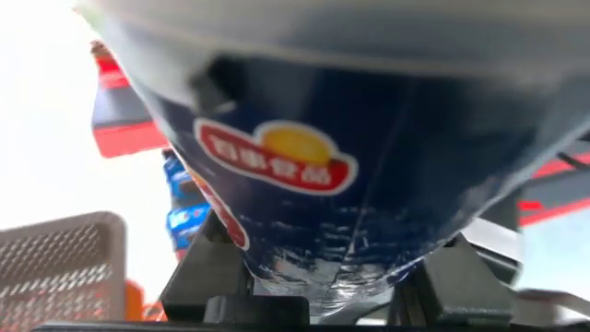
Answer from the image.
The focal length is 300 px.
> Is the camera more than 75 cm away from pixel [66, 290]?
no
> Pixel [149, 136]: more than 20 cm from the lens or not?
yes
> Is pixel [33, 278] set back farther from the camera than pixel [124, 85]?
no
